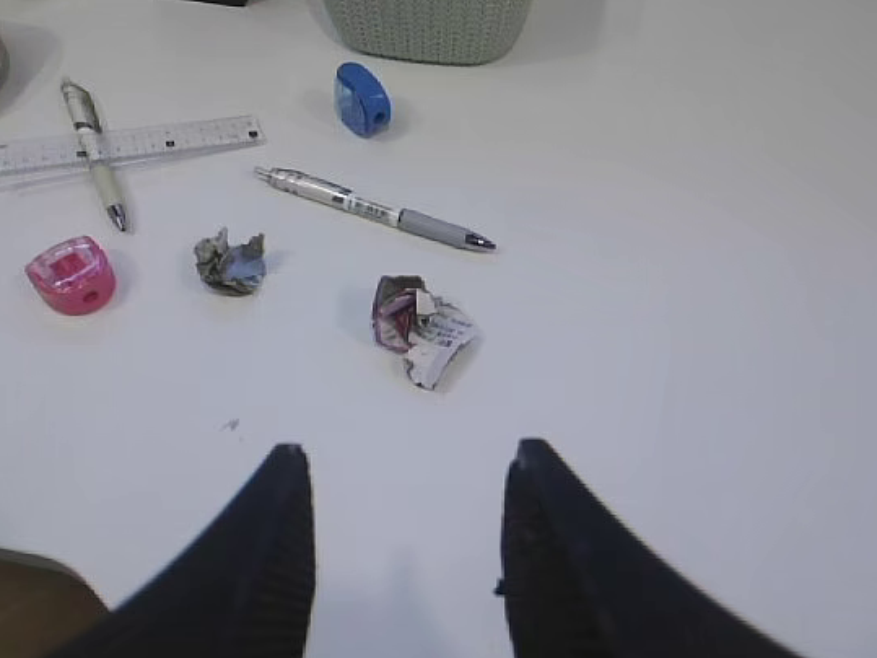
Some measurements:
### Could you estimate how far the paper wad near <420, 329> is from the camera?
393mm

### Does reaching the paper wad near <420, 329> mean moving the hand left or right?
right

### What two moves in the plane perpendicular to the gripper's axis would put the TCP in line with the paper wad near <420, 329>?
12mm to the right, 104mm down

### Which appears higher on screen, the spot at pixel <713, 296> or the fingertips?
the spot at pixel <713, 296>

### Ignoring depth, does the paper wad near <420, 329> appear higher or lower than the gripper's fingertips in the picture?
higher

